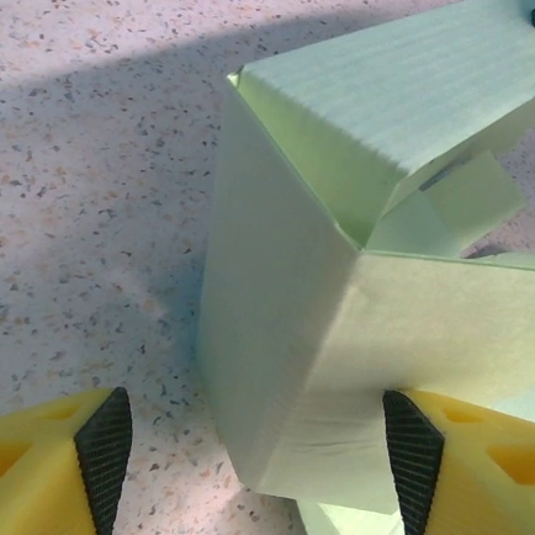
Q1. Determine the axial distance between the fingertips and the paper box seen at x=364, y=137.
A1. 1.1 centimeters

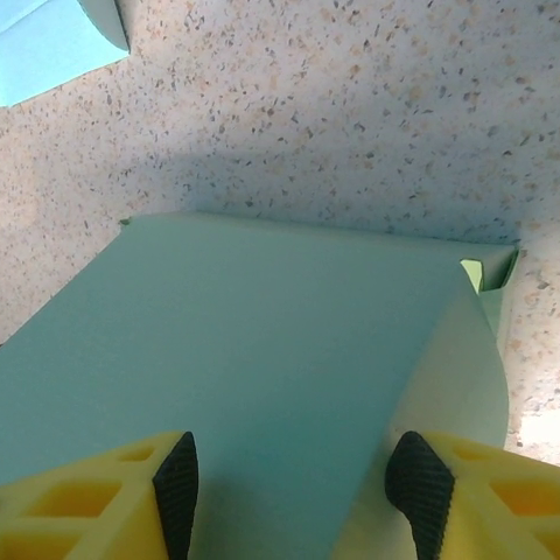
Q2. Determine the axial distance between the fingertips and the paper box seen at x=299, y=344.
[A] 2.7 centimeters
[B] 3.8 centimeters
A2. [A] 2.7 centimeters

